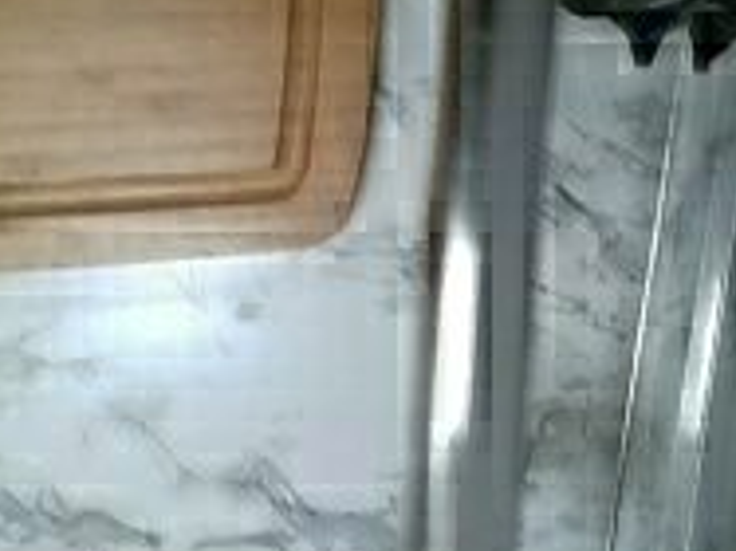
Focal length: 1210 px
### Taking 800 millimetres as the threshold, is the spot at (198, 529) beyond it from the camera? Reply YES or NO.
NO

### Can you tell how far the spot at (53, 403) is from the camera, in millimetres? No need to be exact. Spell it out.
three hundred sixty-six millimetres

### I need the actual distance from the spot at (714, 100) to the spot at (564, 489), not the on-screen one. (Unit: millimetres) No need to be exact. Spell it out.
one hundred twenty-seven millimetres

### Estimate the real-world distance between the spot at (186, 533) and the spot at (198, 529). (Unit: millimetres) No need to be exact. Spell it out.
four millimetres

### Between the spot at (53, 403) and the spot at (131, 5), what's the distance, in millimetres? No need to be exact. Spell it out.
one hundred eighteen millimetres

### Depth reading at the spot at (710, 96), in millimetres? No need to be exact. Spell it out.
three hundred fifty-three millimetres

